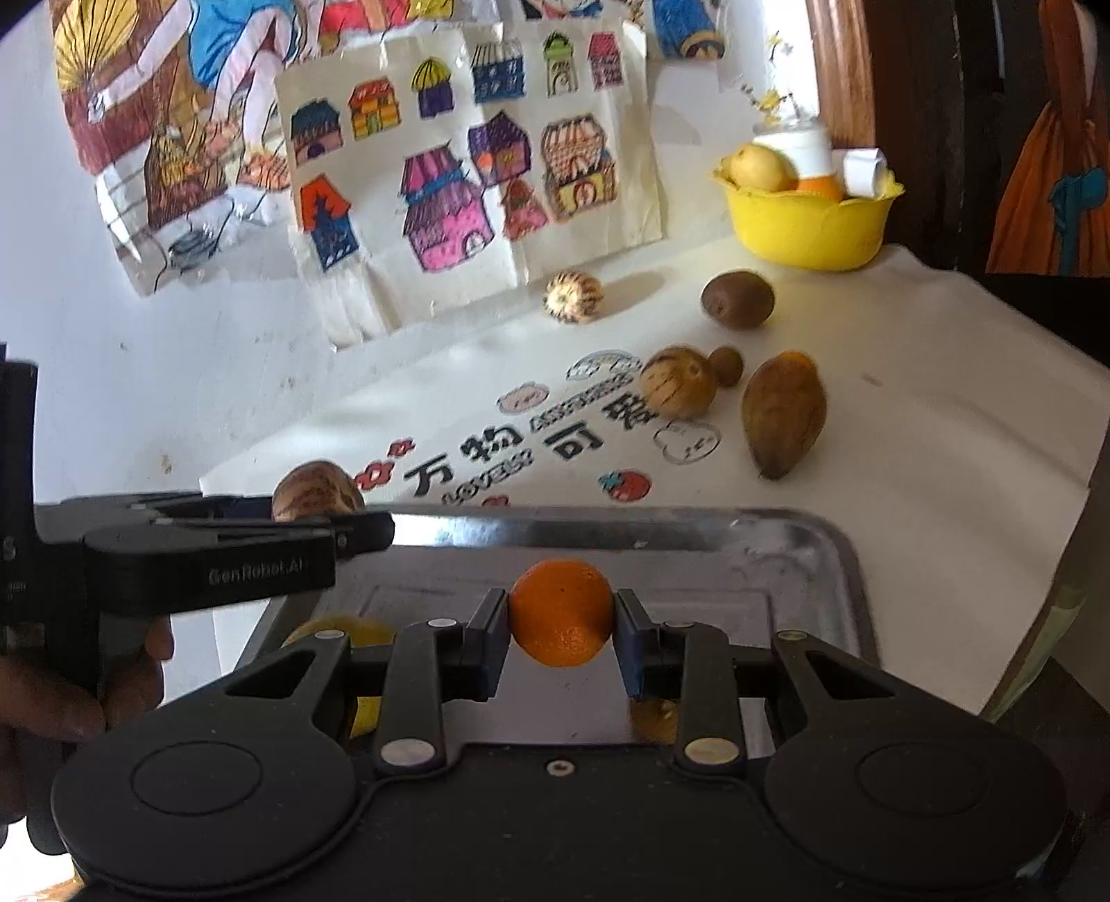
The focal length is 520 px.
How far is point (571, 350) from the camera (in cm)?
43.3
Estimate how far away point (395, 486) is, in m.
0.347
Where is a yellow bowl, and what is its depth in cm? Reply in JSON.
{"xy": [803, 230], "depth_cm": 41.5}
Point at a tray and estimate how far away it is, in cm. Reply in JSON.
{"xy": [753, 574], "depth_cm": 24.4}
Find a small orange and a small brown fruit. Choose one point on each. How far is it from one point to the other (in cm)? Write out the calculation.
Small orange: pixel (560, 606), depth: about 13.1 cm
Small brown fruit: pixel (784, 399), depth: about 26.9 cm
Gap in the image plane: about 14.7 cm
Depth gap = 26.9 - 13.1 = 13.8 cm
Distance = sqrt(gap in the image plane^2 + depth gap^2) = sqrt(14.7^2 + 13.8^2) = 20.2 cm
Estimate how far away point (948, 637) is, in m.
0.189
